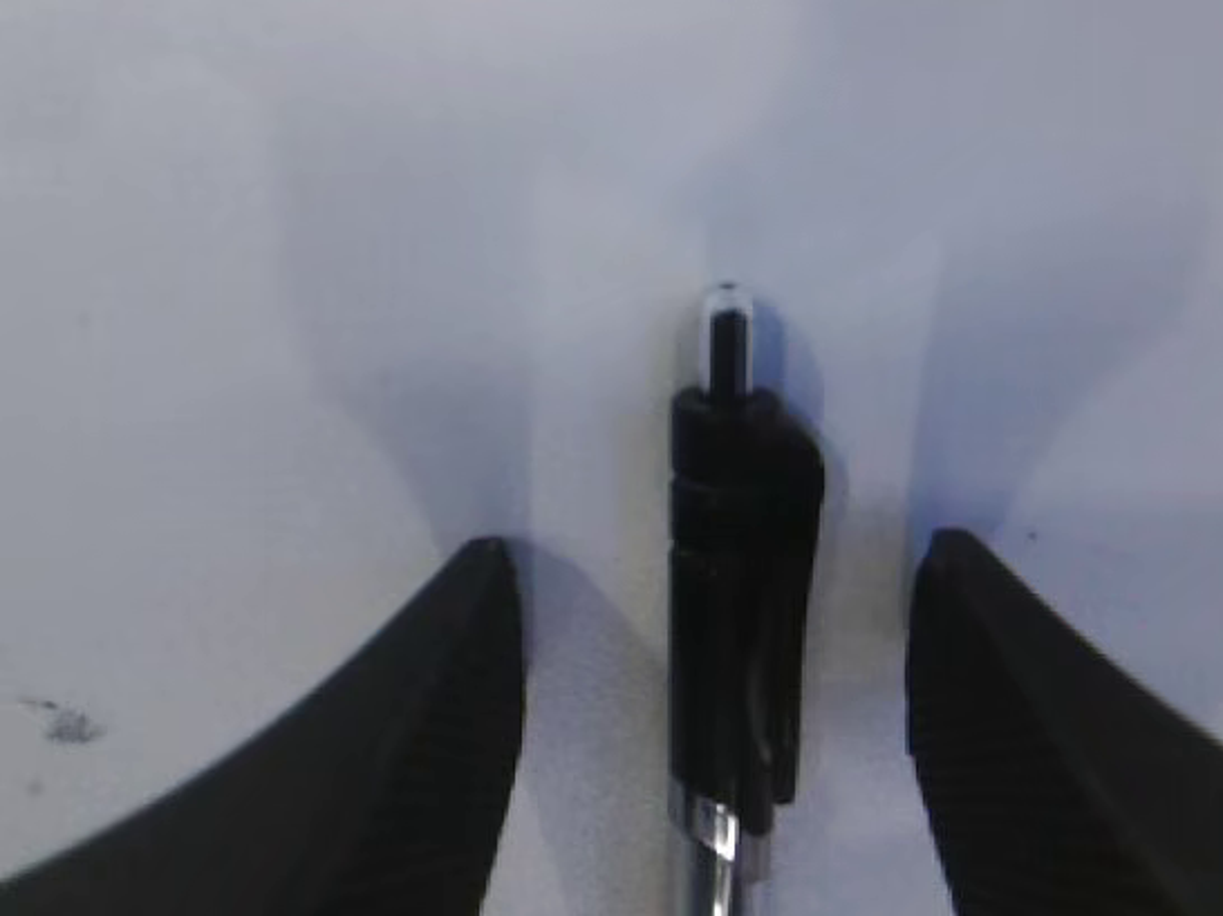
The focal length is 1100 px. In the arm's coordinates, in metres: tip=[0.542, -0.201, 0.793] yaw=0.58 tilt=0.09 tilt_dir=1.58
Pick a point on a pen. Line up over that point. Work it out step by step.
Pen: at (740, 581)
Spot straight below the gripper: (710, 566)
Offset right in the image ≈ 0.002 m
Offset up in the image ≈ 0.003 m
Image right, in the arm's axes = (cos(yaw), sin(yaw)) = (cos(0.58), sin(0.58)) = (0.836, 0.548)
Image up, in the arm's axes = (-sin(yaw), cos(yaw)) = (-0.548, 0.836)
Move = offset right · image right + offset up · image up = 0.002 · (0.836, 0.548) + 0.003 · (-0.548, 0.836) = (0.000, 0.004) m
Goal = tip + move = (0.542, -0.201) + (0.000, 0.004) = (0.542, -0.197) m
Distance to move = √(0.000² + 0.004²) = 0.004 m
Lined up before the move (within 0.02 m)? 0.004 < 0.02, so yes
